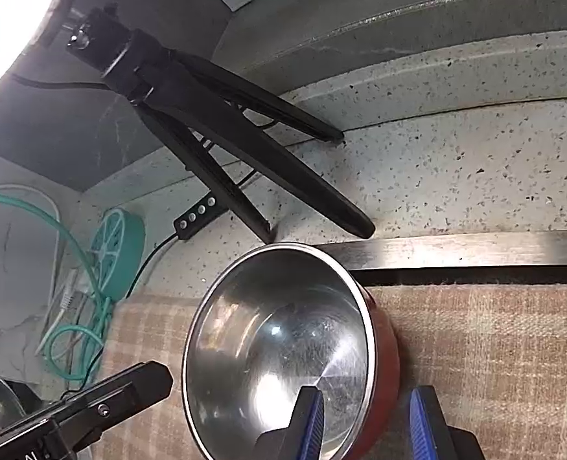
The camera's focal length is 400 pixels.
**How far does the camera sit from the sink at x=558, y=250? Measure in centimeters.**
16.9 centimeters

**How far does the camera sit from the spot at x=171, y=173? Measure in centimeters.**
44.2 centimeters

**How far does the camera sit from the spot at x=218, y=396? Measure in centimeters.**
17.4 centimeters

